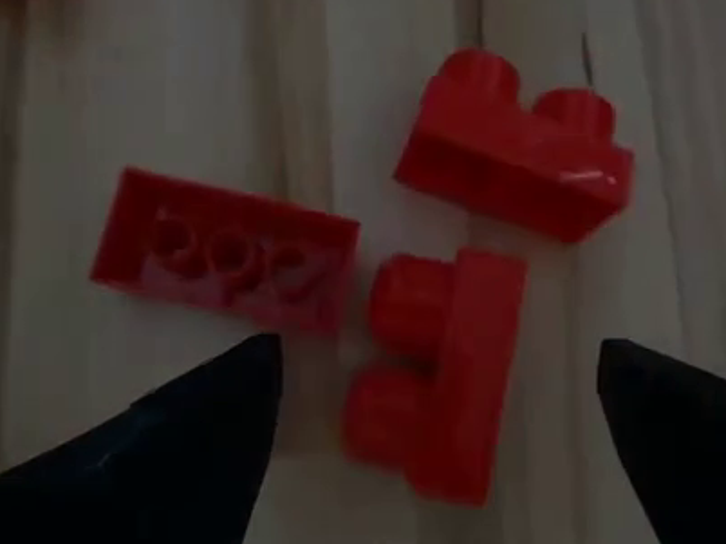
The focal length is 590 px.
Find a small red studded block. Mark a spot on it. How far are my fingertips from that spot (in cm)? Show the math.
Where the fingertips would meet: at (446, 359), depth ≈ 10.9 cm
Small red studded block: at (425, 411), depth ≈ 15.0 cm
Forward = object depth − fingertip depth = 15.0 − 10.9 = 4.1 cm
Right of the fingertips ≈ -0.1 cm
Down from the fingertips ≈ 2.0 cm
Distance = √(forward² + right² + down²) = √(4.1² + (-0.1)² + 2.0²) = 4.6 cm
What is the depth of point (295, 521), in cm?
16.6
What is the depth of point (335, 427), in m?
0.172
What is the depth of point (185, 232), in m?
0.159
